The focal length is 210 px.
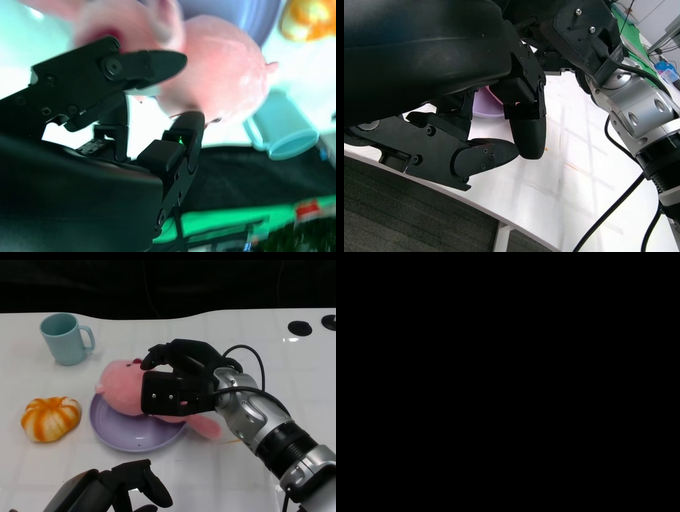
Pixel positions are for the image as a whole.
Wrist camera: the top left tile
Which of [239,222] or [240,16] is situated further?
[239,222]

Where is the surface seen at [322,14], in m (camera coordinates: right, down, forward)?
(0.158, -0.116, 0.211)

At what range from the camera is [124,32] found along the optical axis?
0.372ft

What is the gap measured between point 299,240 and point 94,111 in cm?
443.9

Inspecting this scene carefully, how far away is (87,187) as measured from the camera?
0.061 metres

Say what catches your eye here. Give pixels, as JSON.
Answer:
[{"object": "doll", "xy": [225, 68]}]

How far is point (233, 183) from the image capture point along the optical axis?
0.753 m

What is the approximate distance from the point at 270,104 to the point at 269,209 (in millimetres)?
570

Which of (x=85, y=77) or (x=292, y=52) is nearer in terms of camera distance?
(x=85, y=77)

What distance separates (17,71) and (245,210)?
757 mm

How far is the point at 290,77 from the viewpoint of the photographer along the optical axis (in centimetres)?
33.8

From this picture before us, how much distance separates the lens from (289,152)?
0.352 m

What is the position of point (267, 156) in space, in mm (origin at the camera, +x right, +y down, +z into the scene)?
(381, 112, 800)

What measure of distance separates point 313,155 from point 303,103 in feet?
1.795

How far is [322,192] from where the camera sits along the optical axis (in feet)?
2.576

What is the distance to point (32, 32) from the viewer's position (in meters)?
0.210

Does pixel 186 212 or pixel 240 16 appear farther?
pixel 186 212

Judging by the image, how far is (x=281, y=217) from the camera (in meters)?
0.922
